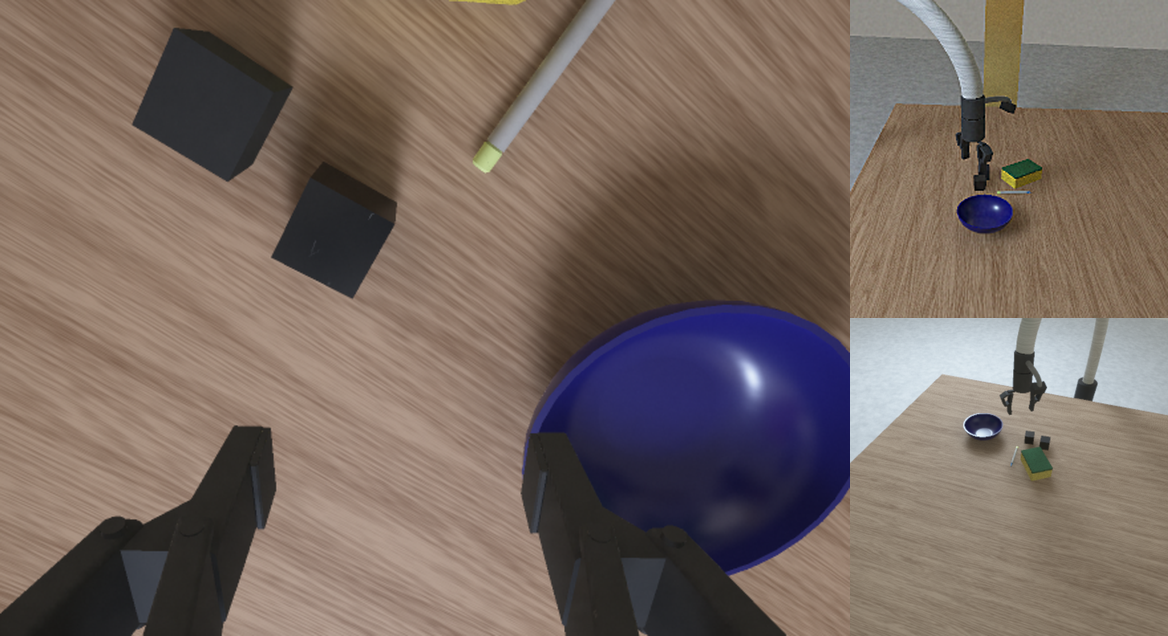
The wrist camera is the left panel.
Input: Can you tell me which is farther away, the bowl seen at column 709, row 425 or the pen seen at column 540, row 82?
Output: the bowl
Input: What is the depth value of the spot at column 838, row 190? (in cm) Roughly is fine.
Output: approximately 23 cm
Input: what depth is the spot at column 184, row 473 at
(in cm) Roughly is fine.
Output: approximately 28 cm
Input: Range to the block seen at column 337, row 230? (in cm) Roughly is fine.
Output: approximately 20 cm
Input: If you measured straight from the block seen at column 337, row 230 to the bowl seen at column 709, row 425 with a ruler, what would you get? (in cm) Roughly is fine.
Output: approximately 19 cm
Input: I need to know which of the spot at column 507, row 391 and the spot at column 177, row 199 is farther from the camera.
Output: the spot at column 507, row 391
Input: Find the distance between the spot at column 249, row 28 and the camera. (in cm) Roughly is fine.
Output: approximately 20 cm
